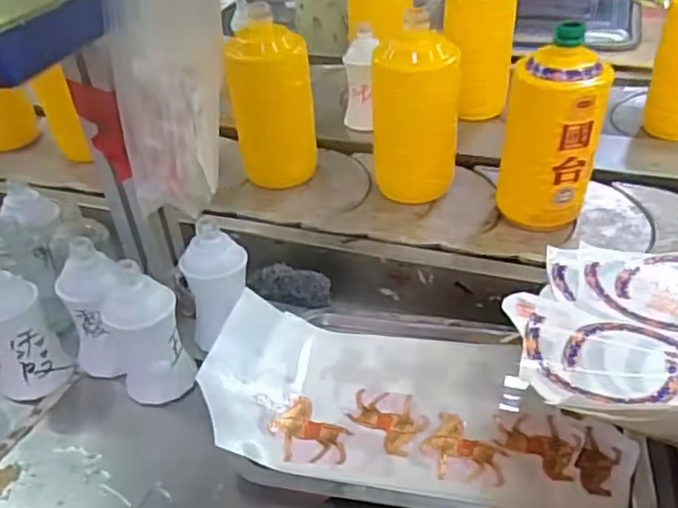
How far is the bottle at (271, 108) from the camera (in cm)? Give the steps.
Opposite edges: (259, 2), (280, 189)
Physical size ≈ 21.2 cm
Size in pixels = √((280 − 259)² + (189 − 2)²) = 188 px
Focal length ≈ 630 px
Distance from the camera = focal length × physical size ÷ size in pixels = 630 × 21.2 ÷ 188 = 71.0 cm
